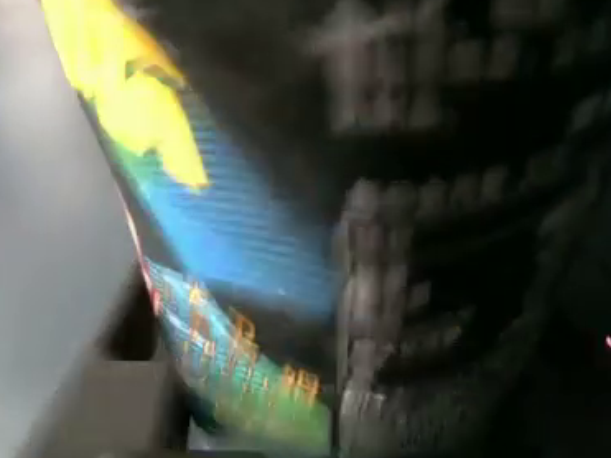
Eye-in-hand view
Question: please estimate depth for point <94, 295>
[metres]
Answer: 0.186 metres

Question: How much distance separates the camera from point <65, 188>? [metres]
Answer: 0.220 metres

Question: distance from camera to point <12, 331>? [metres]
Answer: 0.179 metres

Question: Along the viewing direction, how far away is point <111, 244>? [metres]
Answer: 0.200 metres

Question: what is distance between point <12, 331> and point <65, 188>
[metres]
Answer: 0.065 metres

